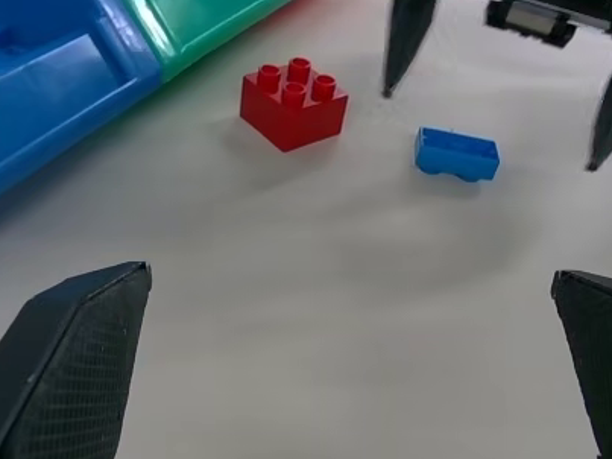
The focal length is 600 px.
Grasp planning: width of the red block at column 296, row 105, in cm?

Something like 3.9 cm.

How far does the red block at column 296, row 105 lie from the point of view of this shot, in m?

The camera is 0.224 m from the red block at column 296, row 105.

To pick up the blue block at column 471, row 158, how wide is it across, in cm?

1.7 cm, roughly.

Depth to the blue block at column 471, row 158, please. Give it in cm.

Roughly 22.6 cm.

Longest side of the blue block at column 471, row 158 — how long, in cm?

That's around 3.1 cm.

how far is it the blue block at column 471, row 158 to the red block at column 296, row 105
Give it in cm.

Approximately 6.9 cm.

